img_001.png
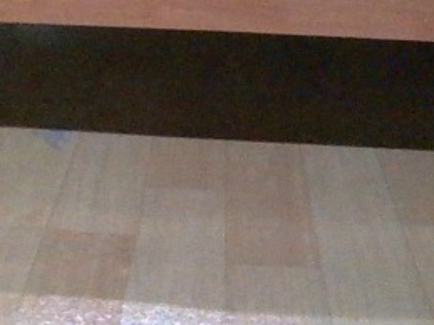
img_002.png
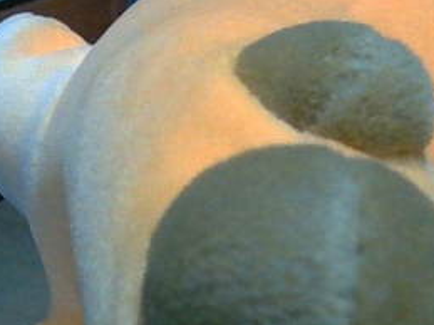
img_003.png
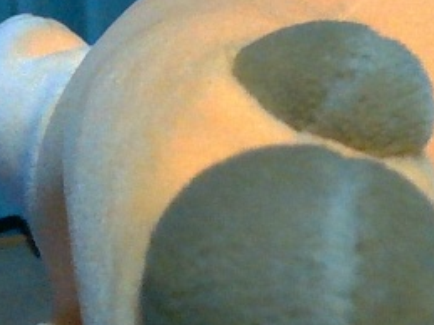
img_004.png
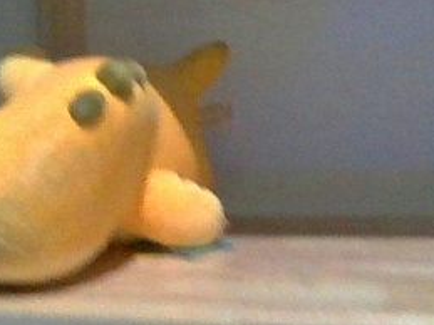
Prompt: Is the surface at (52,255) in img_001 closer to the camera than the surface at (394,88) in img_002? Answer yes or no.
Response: No

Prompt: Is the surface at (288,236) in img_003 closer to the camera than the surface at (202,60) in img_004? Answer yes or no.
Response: Yes

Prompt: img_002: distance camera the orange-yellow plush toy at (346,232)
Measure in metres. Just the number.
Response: 0.057

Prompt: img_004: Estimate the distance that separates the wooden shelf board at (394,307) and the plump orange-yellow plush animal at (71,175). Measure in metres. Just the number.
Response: 0.152

